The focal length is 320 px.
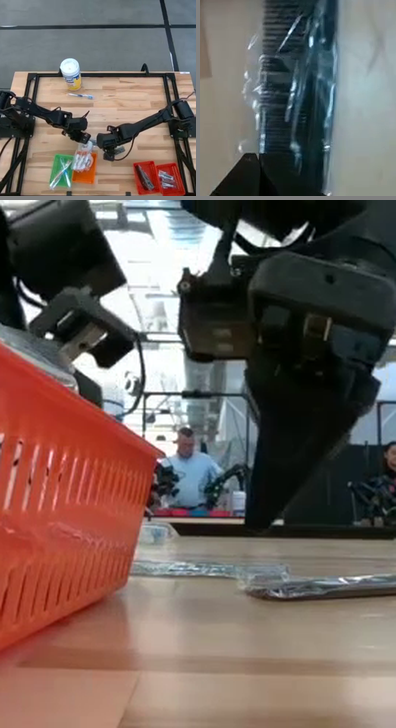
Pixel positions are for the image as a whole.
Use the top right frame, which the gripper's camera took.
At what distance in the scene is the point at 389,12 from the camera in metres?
0.140

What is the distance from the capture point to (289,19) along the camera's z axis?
13.6cm

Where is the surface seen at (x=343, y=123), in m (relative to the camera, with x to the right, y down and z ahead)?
(0.017, 0.010, 0.136)

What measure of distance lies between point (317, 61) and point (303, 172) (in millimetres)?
46

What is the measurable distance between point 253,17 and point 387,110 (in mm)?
66

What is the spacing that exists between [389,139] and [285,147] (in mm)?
41

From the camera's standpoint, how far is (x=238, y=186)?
0.076 m

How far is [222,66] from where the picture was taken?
0.133 m

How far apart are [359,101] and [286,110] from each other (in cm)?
2.9

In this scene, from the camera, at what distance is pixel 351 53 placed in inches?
5.43

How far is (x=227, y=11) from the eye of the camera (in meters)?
0.134

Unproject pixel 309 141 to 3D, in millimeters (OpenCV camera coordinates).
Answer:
(4, 18, 134)

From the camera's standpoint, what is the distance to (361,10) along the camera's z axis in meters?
0.139

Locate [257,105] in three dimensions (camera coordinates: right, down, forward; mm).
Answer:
(-17, 3, 133)

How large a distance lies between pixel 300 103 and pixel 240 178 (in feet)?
0.191

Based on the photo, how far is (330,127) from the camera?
0.444ft

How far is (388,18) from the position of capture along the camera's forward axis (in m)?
0.140
